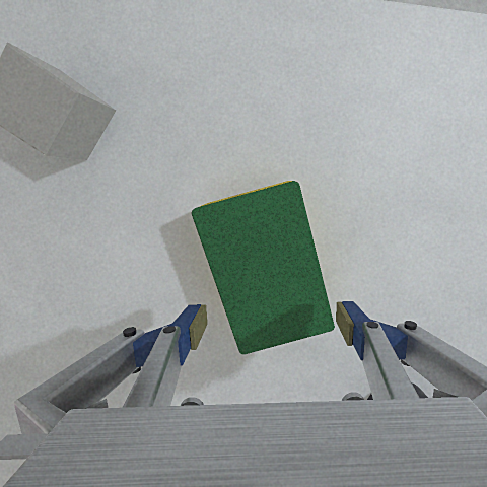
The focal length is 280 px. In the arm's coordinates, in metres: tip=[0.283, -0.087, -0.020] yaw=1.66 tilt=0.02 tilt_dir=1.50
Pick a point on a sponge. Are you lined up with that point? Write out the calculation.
Sponge: at (265, 266)
Spot straight below the gripper: (270, 295)
Offset right in the picture ≈ -0.002 m
Offset up in the picture ≈ 0.017 m
Picture right, in the arm's axes = (cos(yaw), sin(yaw)) = (cos(1.66), sin(1.66)) = (-0.089, 0.996)
Picture up, in the arm's axes = (-sin(yaw), cos(yaw)) = (-0.996, -0.089)
Move = offset right * picture right + offset up * picture up = -0.002 * (-0.089, 0.996) + 0.017 * (-0.996, -0.089) = (-0.017, -0.004) m
Target = tip + move = (0.283, -0.087) + (-0.017, -0.004) = (0.266, -0.091) m
Length of the move = sqrt((-0.017)^2 + (-0.004)^2) = 0.017 m
Lined up (within 0.02 m)? 0.017 < 0.02, so yes
